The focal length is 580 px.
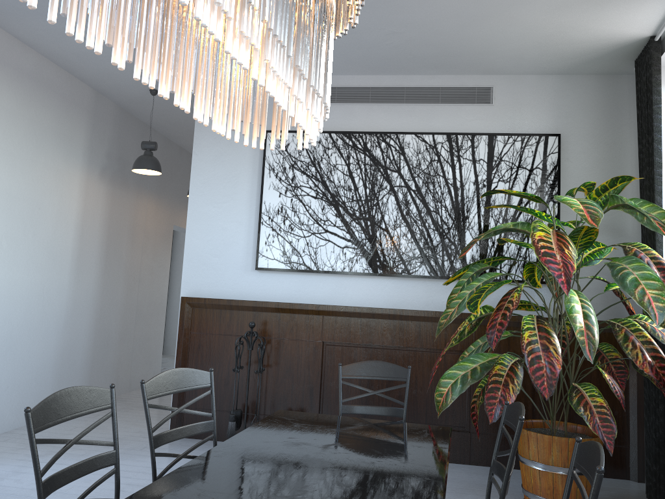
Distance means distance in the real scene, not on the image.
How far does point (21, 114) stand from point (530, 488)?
4.90 meters

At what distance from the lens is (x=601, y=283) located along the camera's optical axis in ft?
15.5

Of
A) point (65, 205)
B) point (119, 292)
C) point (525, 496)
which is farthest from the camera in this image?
point (119, 292)

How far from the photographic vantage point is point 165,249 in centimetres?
790

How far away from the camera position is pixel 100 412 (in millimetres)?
5848

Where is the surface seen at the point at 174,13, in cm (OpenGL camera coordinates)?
(-33, 44, -120)

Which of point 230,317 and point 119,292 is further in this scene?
point 119,292

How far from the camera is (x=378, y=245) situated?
16.4 feet

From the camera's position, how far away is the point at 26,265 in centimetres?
509

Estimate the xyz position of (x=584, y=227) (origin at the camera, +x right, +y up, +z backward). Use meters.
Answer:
(1.46, -0.01, -3.34)

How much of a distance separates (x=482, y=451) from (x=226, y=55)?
420 centimetres

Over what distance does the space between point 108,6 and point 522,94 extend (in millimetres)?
4546

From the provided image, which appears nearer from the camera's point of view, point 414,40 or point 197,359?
point 414,40

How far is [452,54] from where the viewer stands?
4710 mm

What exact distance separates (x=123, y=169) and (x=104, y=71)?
1.46 m

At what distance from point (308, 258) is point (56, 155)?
8.59 feet

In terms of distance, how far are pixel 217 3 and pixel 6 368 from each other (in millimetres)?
5032

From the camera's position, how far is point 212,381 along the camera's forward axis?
2608 mm

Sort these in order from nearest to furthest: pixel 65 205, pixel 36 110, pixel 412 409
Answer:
pixel 412 409 < pixel 36 110 < pixel 65 205

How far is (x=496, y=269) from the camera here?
483cm

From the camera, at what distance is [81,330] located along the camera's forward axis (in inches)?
235

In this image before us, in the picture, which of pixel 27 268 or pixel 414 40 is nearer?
pixel 414 40

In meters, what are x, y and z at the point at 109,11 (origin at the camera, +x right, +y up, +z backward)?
(-0.40, 0.38, -1.02)
